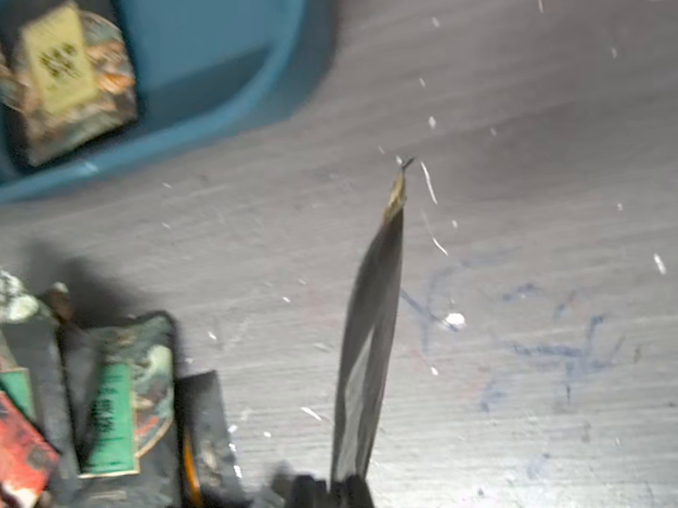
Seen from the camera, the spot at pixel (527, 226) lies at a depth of twenty-three centimetres.
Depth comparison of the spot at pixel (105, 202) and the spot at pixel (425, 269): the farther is the spot at pixel (105, 202).
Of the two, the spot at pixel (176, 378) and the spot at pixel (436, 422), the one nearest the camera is the spot at pixel (436, 422).
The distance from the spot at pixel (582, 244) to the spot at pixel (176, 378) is twenty-one centimetres.
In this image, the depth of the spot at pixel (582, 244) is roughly twenty-two centimetres.
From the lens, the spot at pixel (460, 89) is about twenty-three centimetres away.
